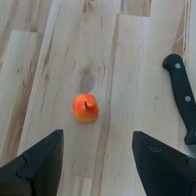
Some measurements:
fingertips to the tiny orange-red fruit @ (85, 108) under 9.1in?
Yes.

